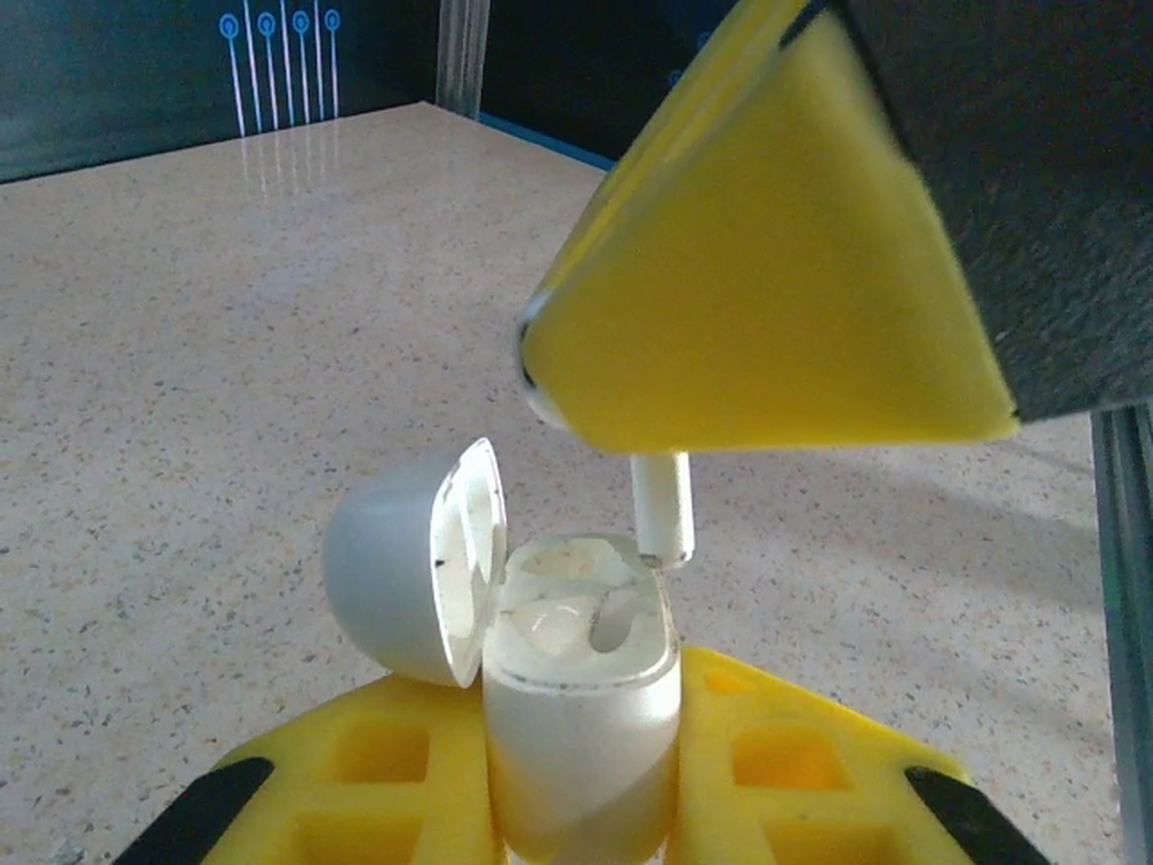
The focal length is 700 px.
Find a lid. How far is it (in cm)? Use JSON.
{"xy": [418, 539], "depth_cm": 6.4}
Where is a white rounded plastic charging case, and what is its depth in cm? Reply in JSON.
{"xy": [566, 622], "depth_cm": 7.2}
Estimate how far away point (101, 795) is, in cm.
20.5
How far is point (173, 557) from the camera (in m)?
0.27
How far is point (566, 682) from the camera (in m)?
0.06
